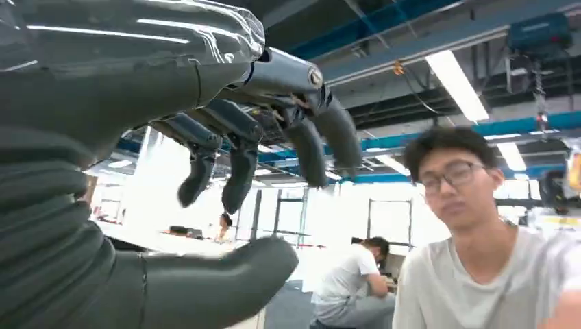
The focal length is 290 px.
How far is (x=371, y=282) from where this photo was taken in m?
1.98

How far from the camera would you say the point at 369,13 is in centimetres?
231.1
